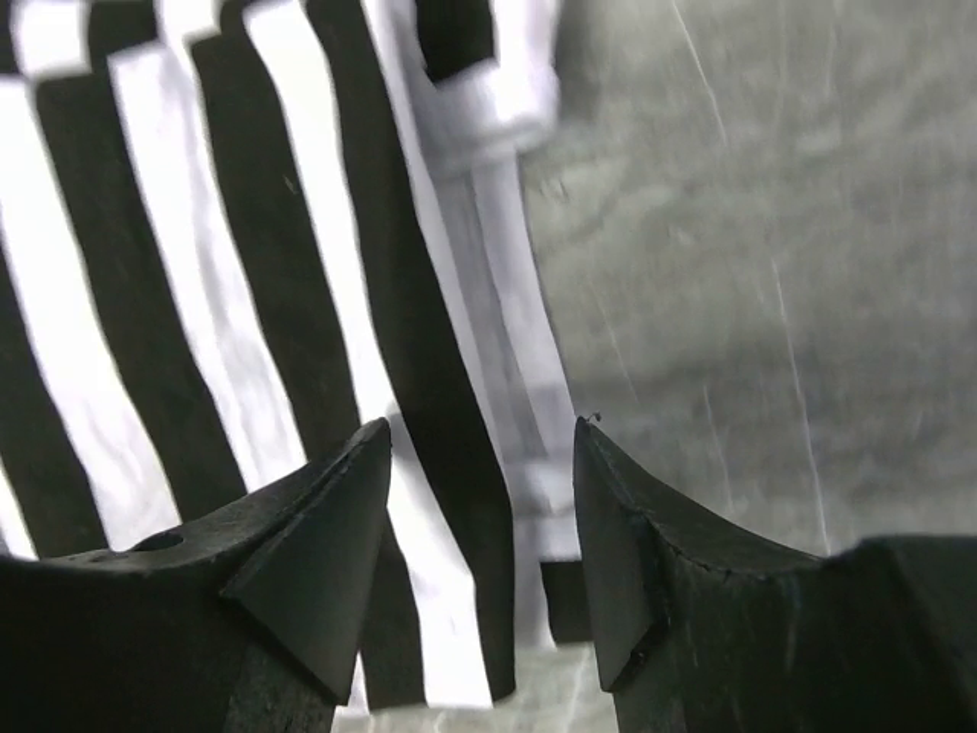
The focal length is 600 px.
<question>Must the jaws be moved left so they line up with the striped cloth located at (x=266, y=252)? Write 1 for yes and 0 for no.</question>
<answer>1</answer>
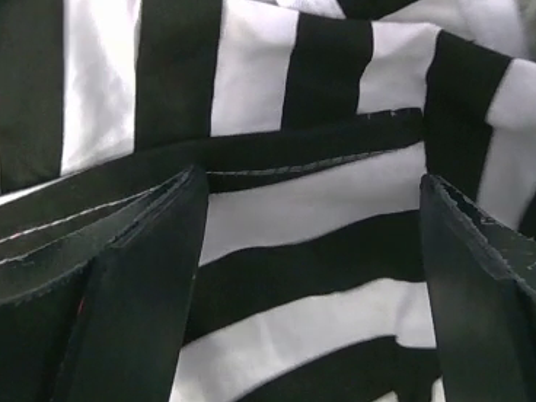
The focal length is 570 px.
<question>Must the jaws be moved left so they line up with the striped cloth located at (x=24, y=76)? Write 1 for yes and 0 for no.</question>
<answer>1</answer>
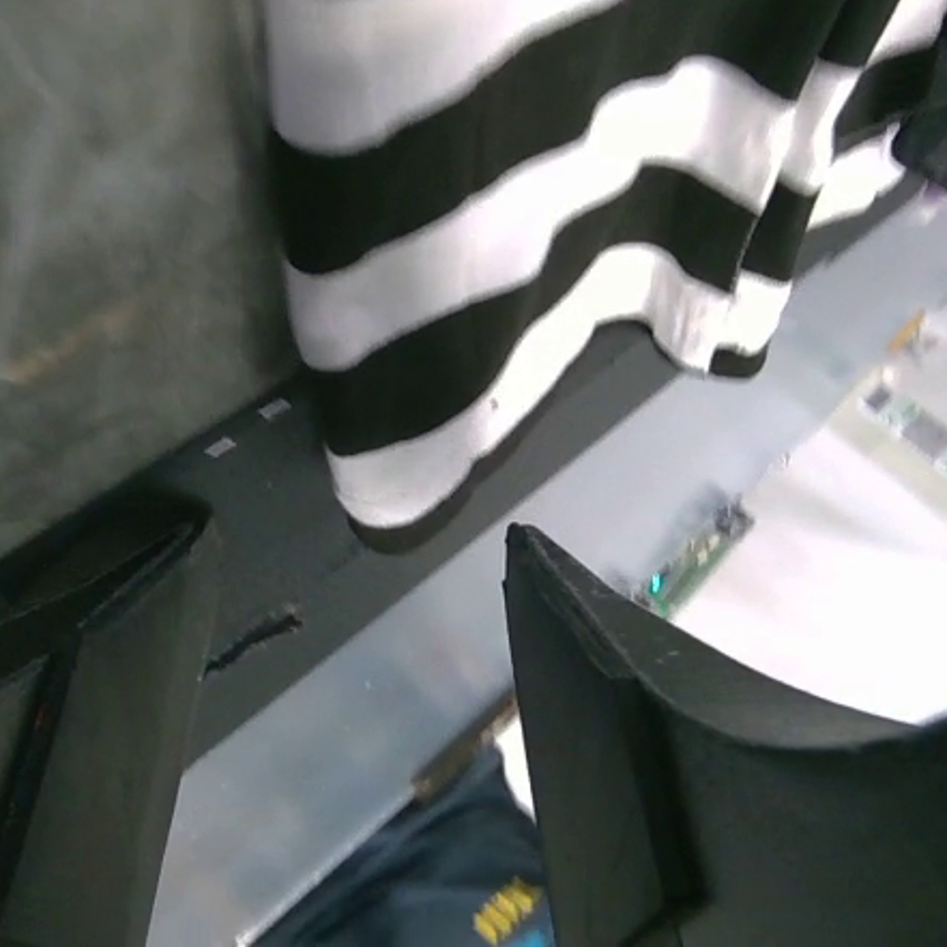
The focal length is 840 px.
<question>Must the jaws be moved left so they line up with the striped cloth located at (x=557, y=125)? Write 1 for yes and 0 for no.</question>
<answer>0</answer>
